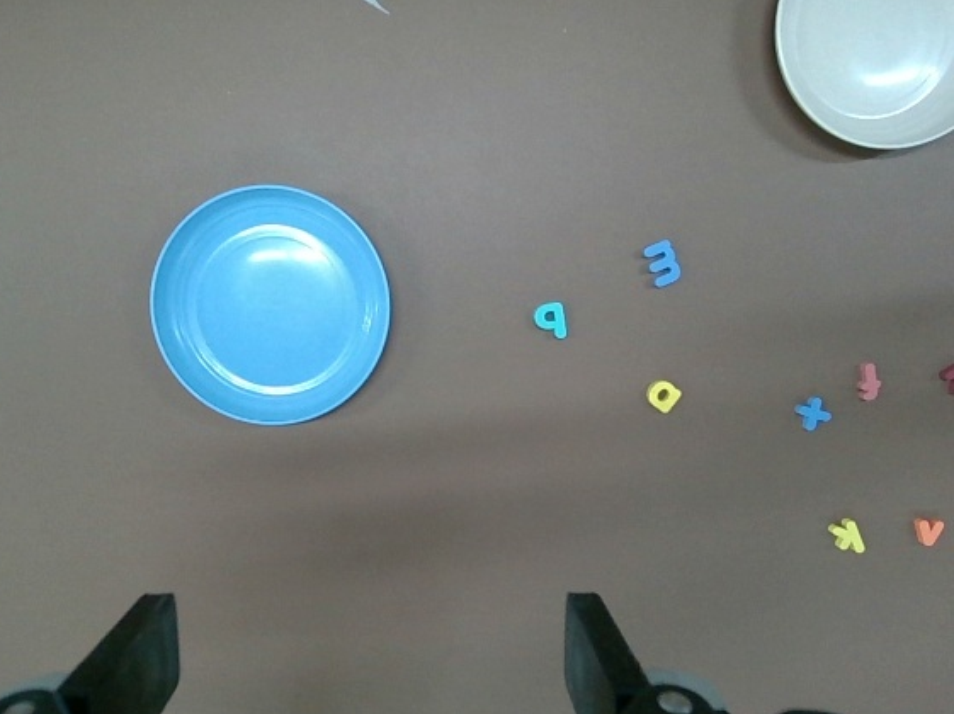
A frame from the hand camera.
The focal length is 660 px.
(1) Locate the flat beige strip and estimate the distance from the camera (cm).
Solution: Not in the image
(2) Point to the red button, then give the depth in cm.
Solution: Can't see any red button
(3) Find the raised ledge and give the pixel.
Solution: No raised ledge in view
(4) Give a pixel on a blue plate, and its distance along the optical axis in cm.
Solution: x=271, y=305, 56 cm
